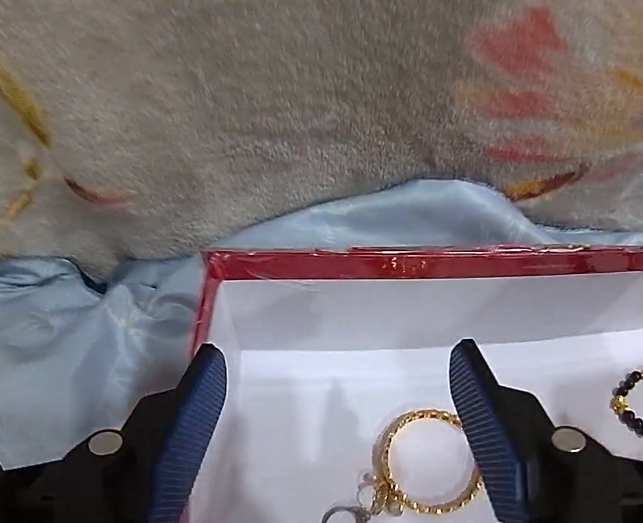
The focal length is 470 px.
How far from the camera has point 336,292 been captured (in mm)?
225

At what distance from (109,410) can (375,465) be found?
14.7 centimetres

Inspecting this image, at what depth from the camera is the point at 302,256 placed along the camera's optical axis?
209 millimetres

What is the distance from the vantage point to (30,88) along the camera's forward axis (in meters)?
0.186

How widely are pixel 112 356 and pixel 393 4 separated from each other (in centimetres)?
23.3

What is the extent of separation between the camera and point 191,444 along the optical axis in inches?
3.67

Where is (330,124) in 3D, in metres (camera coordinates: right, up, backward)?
(0.004, 0.067, -0.224)

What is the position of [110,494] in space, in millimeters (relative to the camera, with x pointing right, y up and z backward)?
(-36, -41, -68)

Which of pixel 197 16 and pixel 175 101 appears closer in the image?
pixel 197 16

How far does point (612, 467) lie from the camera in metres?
0.065

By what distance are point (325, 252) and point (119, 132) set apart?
0.391 ft

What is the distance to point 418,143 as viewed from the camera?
23.4cm

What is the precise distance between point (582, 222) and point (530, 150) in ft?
0.299

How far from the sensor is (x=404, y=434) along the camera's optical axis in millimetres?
243

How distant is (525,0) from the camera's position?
0.508 ft

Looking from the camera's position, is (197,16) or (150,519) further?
(197,16)

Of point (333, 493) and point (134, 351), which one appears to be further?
point (134, 351)

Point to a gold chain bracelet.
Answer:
(431, 468)
